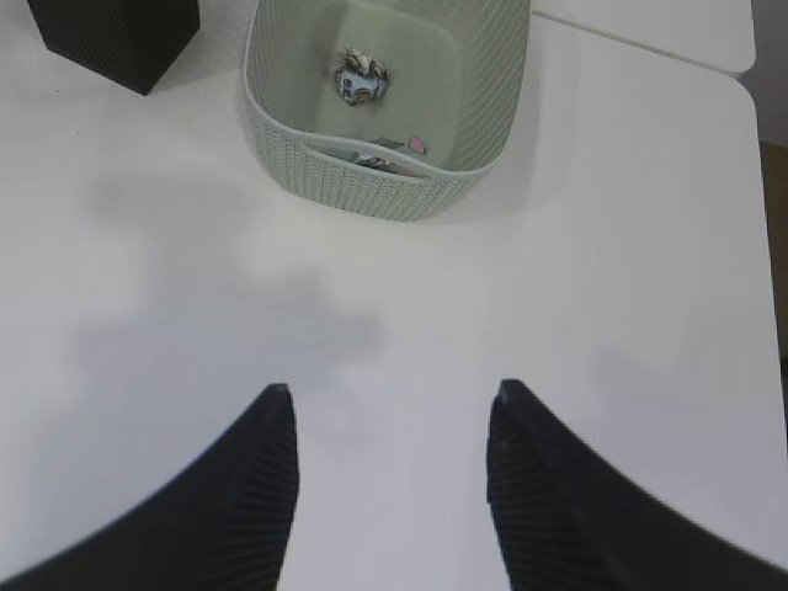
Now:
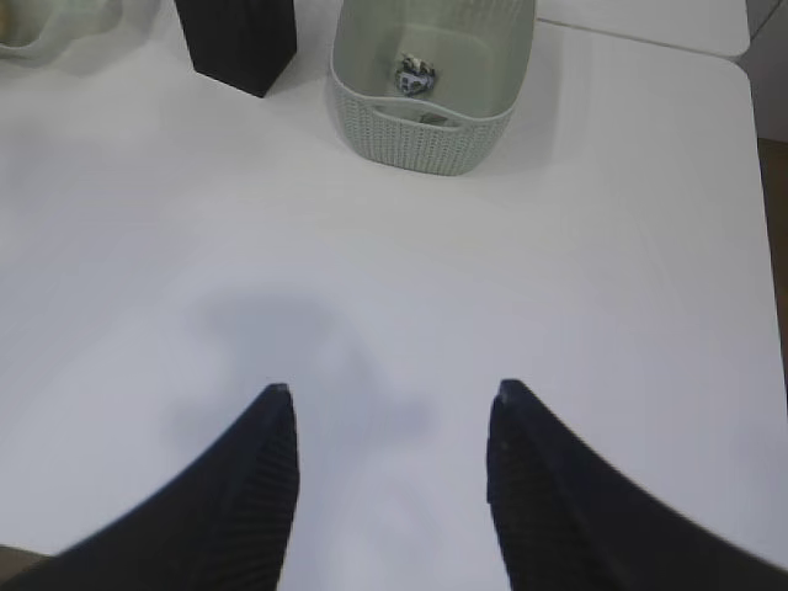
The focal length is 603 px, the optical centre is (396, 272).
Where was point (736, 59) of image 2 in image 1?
[740, 76]
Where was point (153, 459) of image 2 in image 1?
out of view
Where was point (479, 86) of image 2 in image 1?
[442, 96]
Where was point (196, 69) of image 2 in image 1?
[48, 47]
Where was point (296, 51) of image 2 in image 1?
[196, 30]
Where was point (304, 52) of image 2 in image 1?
[209, 30]
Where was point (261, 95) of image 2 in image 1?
[144, 92]
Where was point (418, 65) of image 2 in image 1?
[366, 65]
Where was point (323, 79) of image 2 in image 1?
[233, 74]
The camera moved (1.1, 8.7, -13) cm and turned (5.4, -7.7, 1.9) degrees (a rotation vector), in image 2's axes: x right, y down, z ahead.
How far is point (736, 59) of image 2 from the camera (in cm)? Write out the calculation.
Same point in image 1: (740, 76)
Lens distortion: small
With the camera's turn undone = (740, 76) rotated by (-5.4, 7.7, -1.9) degrees = (839, 109)
Shift in x = 839 - 736 = 103 px
Pixels from centre = 839 - 396 = 443 px
Depth = (focal length * move right - pixels from centre * move ahead) / shift = (603 * 1.1 - 443 * (-13)) / 103 = (663.3 - (-5759)) / 103 = 6422.3 / 103 = 62.4 cm
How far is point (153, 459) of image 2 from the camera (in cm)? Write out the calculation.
Same point in image 1: out of view, so can't triangulate
Depth: about 40.8 cm
